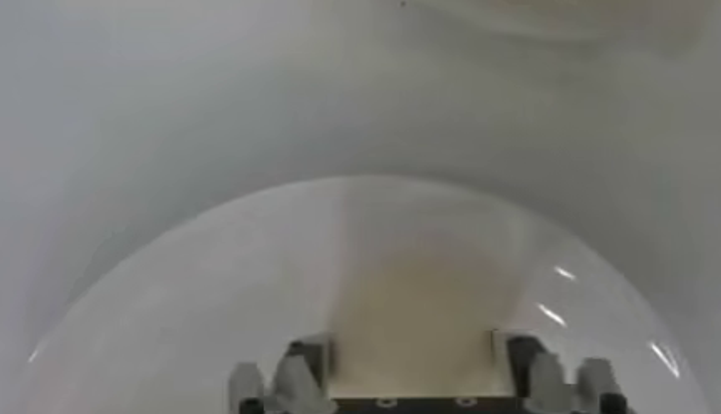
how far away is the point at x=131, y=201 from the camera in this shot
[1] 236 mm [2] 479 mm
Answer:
[1]
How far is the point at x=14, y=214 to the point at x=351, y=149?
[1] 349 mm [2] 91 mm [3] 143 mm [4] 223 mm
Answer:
[3]
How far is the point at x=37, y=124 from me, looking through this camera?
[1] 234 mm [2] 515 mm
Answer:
[1]
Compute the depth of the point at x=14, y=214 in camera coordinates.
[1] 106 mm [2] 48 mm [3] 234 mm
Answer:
[3]
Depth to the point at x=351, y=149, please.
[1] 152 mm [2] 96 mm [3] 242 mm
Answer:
[3]
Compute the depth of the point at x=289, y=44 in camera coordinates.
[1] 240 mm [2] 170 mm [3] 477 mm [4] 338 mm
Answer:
[1]
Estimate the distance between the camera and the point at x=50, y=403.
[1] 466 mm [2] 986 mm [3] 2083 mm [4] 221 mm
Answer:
[4]
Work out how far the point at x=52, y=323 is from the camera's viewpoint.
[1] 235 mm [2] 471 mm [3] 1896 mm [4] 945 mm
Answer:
[1]
